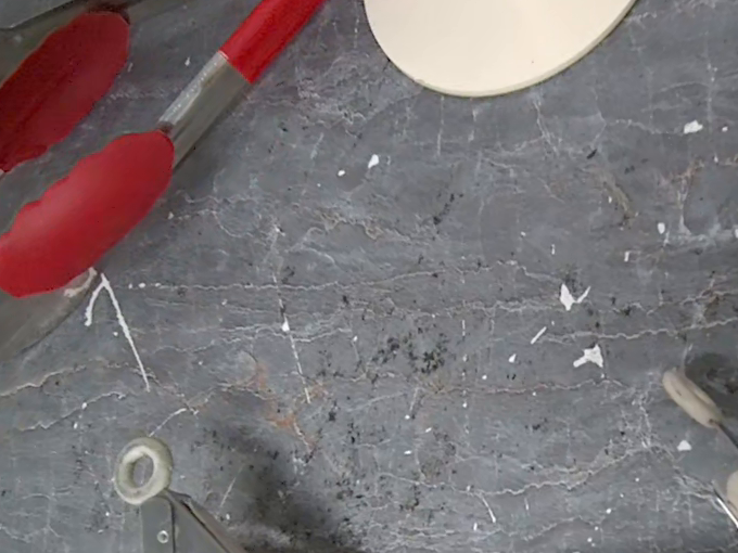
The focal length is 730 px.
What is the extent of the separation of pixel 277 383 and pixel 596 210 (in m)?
0.15

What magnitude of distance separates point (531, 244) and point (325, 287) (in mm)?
94

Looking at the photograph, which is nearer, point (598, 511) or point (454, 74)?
point (598, 511)

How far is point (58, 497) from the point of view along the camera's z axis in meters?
0.37

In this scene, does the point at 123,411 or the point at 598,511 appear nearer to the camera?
the point at 598,511

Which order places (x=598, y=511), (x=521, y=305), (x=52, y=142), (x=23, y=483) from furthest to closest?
(x=52, y=142)
(x=23, y=483)
(x=521, y=305)
(x=598, y=511)

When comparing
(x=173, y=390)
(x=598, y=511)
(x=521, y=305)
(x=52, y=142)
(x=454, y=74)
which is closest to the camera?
(x=598, y=511)

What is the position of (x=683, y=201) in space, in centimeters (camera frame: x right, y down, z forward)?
(11.6, -2.7, 25.7)

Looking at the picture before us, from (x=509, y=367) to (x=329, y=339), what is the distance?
83 millimetres

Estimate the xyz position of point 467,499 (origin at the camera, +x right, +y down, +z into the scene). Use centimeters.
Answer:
(3.7, 7.8, 26.4)

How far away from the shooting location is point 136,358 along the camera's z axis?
37.3 centimetres

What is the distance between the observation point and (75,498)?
366 millimetres

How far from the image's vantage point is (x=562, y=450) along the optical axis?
25.1 cm

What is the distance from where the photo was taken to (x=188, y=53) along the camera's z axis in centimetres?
42.0

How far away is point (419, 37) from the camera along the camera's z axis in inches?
13.36

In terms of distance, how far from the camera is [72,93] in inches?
16.91

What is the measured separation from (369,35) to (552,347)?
0.558 ft

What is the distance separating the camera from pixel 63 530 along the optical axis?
0.36m

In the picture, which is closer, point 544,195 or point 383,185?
point 544,195

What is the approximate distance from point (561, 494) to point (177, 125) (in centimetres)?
23.4

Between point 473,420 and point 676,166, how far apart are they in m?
0.12

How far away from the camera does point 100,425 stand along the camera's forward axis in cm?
37.2

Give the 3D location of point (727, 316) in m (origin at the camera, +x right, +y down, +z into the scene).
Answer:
(0.124, 0.012, 0.235)
